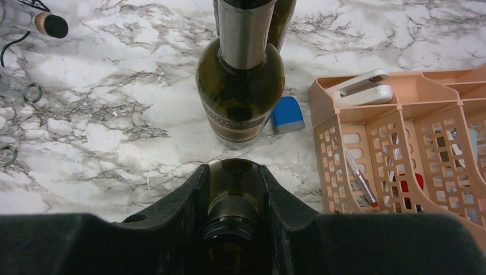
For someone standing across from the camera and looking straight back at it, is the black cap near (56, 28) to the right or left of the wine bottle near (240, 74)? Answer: right
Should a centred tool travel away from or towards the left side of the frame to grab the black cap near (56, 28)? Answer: towards
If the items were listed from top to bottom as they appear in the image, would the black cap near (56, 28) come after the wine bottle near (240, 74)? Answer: no
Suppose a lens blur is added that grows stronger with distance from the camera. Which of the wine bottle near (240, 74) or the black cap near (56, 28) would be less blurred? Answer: the wine bottle
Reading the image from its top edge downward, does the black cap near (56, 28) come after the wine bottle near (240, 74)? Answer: no
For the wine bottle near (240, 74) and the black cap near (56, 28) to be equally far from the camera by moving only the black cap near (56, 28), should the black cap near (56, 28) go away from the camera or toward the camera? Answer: toward the camera
